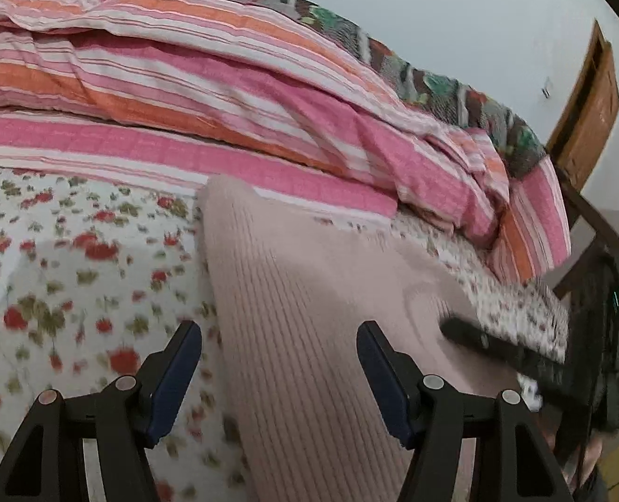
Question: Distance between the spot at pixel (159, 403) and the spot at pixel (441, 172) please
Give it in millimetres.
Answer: Around 506 millimetres, point to point.

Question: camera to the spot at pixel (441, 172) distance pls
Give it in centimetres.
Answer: The depth is 45.2 centimetres.

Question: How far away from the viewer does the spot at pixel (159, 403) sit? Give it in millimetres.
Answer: Its depth is about 65 millimetres.

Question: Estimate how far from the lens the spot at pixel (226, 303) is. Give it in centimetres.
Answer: Looks like 16.8 centimetres.

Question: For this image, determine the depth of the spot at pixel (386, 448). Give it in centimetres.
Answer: About 10.7 centimetres.

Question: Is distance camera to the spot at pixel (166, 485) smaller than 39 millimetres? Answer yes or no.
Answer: no

